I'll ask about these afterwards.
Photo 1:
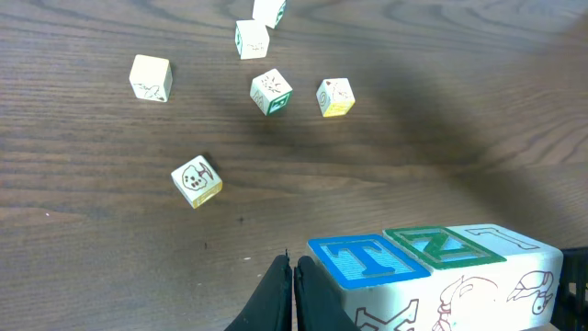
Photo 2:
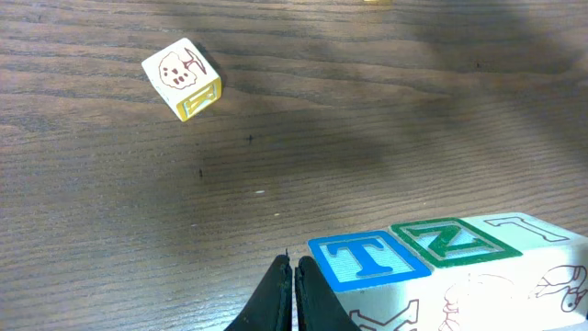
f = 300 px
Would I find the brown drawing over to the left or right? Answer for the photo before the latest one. right
